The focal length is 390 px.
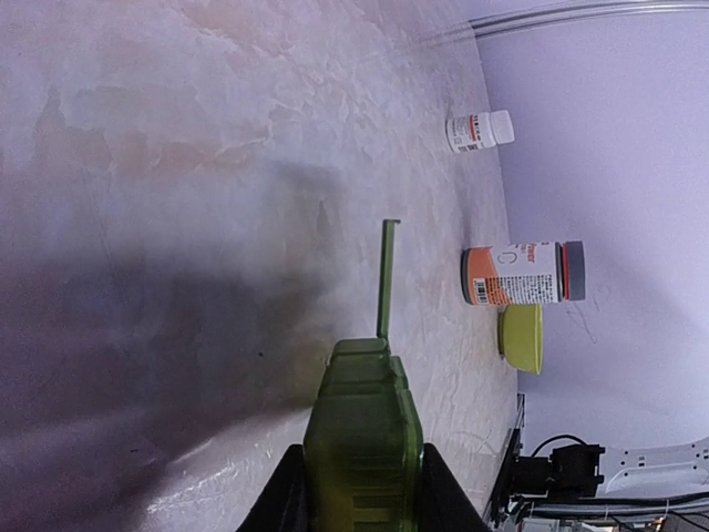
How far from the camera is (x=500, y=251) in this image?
323 mm

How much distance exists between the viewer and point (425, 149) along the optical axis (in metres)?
0.281

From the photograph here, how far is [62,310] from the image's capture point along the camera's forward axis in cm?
6.9

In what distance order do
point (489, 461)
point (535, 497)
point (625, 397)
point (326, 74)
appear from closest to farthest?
1. point (326, 74)
2. point (489, 461)
3. point (535, 497)
4. point (625, 397)

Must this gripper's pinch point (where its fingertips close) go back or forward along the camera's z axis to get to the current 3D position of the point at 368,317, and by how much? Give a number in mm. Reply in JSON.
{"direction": "forward", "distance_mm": 93}

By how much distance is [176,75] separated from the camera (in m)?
0.098

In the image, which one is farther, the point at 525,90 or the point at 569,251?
the point at 525,90

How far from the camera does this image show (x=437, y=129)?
0.313m

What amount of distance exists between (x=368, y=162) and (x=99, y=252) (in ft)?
0.481

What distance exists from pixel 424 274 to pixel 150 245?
0.192 m

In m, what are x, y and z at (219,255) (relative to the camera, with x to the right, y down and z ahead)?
(-0.041, -0.003, 0.112)

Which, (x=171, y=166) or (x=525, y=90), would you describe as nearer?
(x=171, y=166)

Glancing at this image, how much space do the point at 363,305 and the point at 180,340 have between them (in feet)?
0.330

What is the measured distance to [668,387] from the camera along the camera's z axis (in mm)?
560

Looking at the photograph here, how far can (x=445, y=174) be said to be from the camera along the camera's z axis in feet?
1.046

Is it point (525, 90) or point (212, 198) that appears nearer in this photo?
point (212, 198)

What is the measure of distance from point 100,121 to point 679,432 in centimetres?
93.2

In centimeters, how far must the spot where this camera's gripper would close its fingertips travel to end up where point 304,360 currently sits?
5.5

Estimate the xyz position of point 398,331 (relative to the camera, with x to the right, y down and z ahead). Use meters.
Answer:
(0.023, 0.036, 0.214)

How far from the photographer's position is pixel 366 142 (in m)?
0.199

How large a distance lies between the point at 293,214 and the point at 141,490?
105mm

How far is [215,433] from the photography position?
10.3 centimetres

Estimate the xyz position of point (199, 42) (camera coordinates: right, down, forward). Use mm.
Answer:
(-50, -72, 105)

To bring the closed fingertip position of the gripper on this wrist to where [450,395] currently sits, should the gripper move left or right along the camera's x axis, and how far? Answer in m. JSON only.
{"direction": "right", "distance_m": 0.073}

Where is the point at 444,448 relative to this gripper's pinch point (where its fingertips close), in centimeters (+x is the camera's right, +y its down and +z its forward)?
(6.8, 9.0, 18.3)

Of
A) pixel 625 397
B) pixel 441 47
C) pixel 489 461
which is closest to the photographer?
pixel 441 47

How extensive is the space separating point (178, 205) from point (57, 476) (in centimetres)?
7.7
